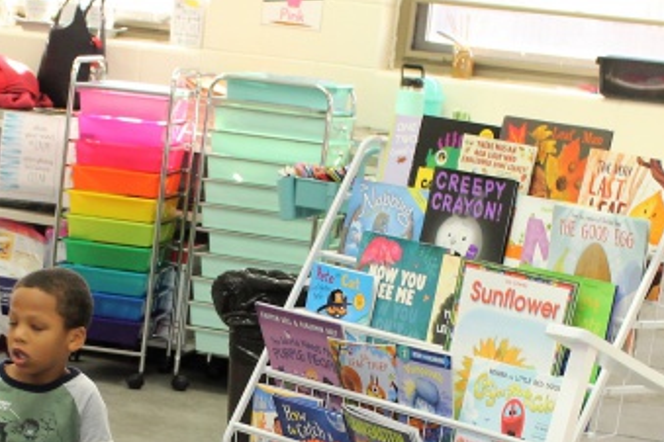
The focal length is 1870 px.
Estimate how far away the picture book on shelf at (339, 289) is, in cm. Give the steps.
Endpoints: (307, 285), (374, 300)
Physical size ~ 17.7 cm
Apparent size = sqrt((374 - 307)**2 + (300 - 285)**2) = 69 px
Depth = focal length * physical size / apparent size = 1870 * 17.7 / 69 = 479.7 cm
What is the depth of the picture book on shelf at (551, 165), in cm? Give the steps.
Endpoints: (502, 130), (611, 146)
Physical size ~ 28.2 cm
Apparent size = sqrt((611 - 502)**2 + (146 - 130)**2) = 110 px
Depth = focal length * physical size / apparent size = 1870 * 28.2 / 110 = 479.4 cm
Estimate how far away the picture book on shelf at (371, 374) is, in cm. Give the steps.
Endpoints: (368, 342), (368, 395)
Physical size ~ 12.7 cm
Apparent size = 395 - 342 = 53 px
Depth = focal length * physical size / apparent size = 1870 * 12.7 / 53 = 448.1 cm
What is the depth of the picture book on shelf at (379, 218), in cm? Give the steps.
Endpoints: (345, 219), (423, 219)
Physical size ~ 20.7 cm
Apparent size = 423 - 345 = 78 px
Depth = focal length * physical size / apparent size = 1870 * 20.7 / 78 = 496.3 cm
